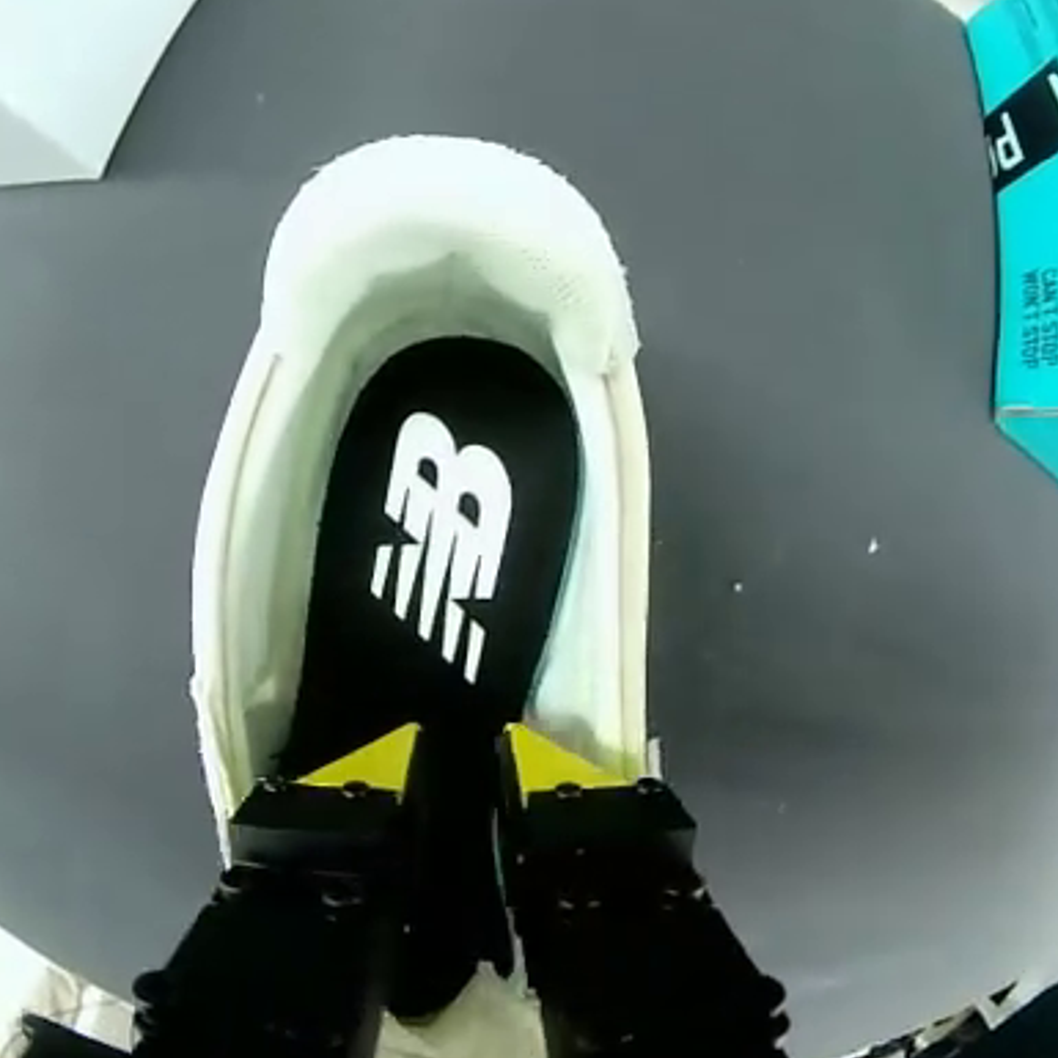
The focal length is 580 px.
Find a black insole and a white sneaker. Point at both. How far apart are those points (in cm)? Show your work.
Black insole: pixel (452, 485), depth ≈ 12.2 cm
White sneaker: pixel (410, 545), depth ≈ 12.4 cm
Difference across the image ≈ 1.6 cm
Depth difference = 12.4 - 12.2 = 0.2 cm
Total distance = √(difference across the image² + depth difference²) = √(1.6² + 0.2²) = 1.6 cm
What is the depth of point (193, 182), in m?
0.164
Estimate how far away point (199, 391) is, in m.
0.171
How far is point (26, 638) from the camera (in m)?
0.179
